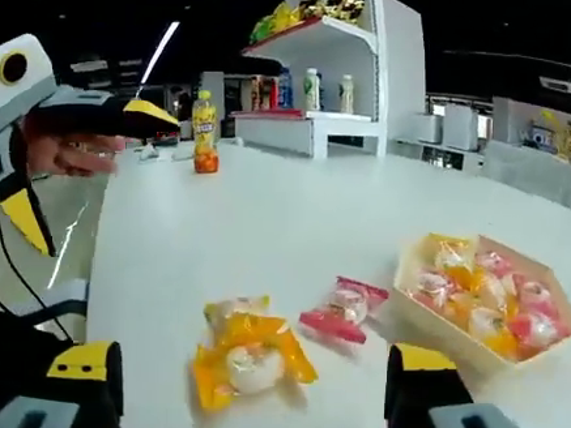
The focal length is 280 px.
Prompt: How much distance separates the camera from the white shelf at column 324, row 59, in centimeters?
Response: approximately 115.1 cm

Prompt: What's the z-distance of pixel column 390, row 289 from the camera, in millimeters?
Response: approximately 243 mm

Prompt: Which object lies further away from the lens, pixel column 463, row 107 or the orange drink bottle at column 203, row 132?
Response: pixel column 463, row 107

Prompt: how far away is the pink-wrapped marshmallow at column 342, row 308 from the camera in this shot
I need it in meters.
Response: approximately 0.182 m

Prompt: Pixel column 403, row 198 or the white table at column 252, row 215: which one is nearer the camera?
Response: the white table at column 252, row 215

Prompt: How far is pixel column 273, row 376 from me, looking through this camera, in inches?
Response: approximately 5.3 in

